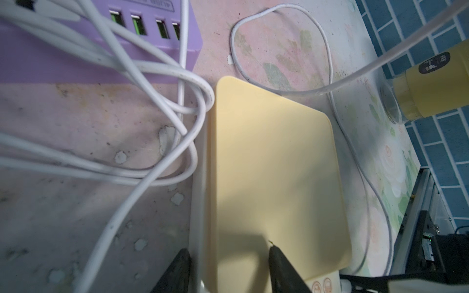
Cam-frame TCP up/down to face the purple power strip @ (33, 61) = Up
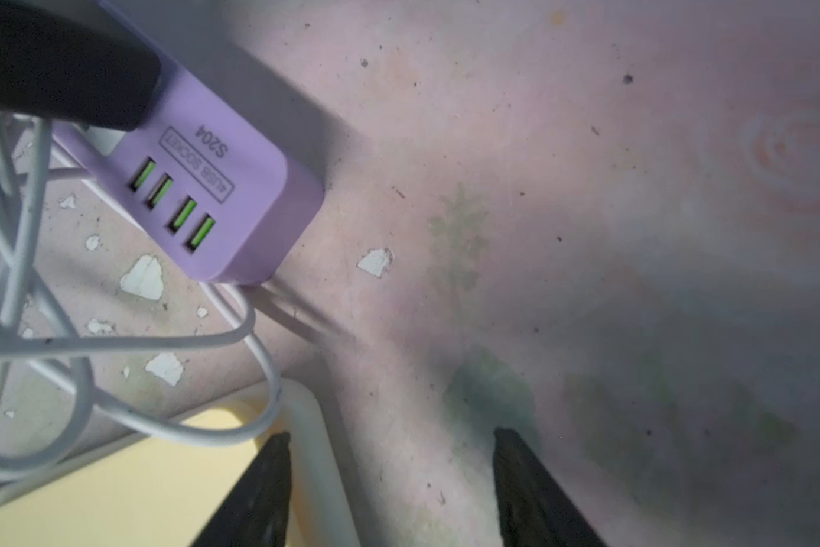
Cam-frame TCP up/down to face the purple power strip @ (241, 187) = Up
